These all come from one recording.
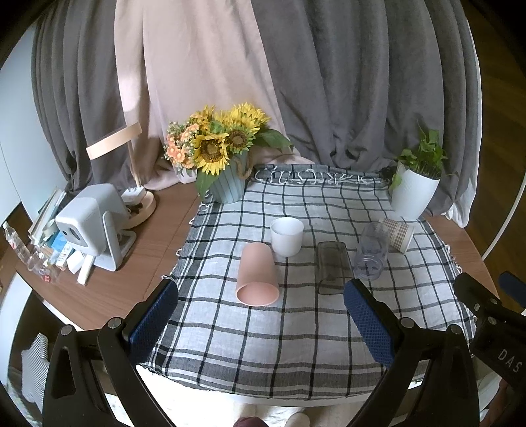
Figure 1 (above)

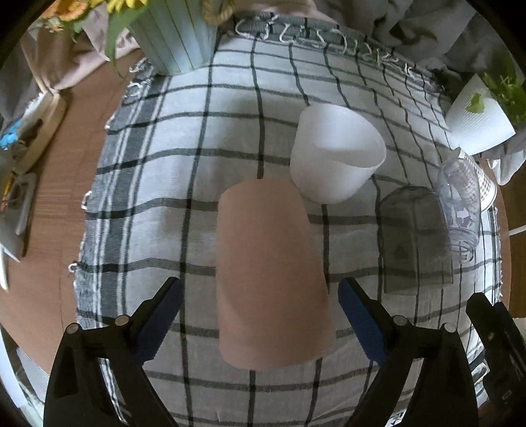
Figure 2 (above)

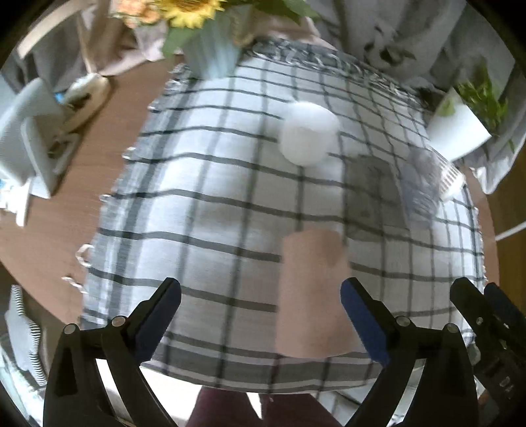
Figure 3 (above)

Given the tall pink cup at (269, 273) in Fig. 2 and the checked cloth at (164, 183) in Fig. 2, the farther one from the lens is the checked cloth.
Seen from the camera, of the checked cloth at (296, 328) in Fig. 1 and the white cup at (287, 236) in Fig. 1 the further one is the white cup.
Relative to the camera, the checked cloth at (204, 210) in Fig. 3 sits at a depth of 22.2 centimeters.
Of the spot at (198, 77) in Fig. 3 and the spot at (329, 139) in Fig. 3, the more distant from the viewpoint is the spot at (198, 77) in Fig. 3.
